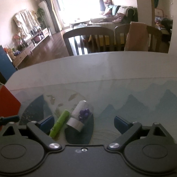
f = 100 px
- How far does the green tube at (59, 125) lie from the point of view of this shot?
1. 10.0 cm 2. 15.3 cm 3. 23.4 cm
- 3.
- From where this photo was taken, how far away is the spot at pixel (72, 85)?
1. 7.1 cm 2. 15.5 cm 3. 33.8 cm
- 3.
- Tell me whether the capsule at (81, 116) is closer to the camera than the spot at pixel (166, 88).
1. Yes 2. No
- 1.
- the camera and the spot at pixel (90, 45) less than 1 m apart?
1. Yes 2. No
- 2.
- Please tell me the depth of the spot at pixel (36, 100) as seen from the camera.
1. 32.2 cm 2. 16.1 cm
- 1.
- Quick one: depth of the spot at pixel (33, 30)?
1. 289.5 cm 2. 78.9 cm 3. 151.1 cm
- 1.
